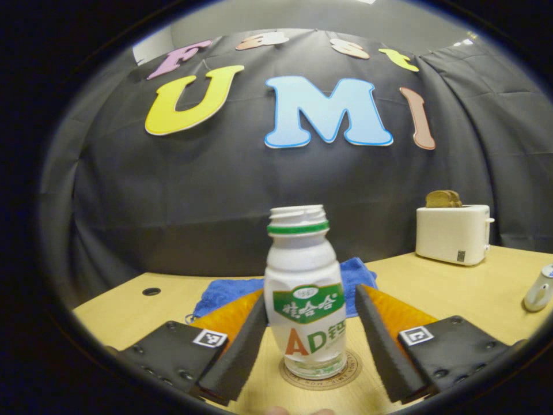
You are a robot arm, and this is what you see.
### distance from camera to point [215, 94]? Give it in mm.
452 mm

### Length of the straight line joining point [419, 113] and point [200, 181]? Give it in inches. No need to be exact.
32 in

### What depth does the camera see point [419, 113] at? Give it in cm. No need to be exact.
48 cm

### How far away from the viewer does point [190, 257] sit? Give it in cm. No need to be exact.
49 cm

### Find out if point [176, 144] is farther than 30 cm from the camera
Yep

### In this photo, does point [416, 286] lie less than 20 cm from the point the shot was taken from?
Nope

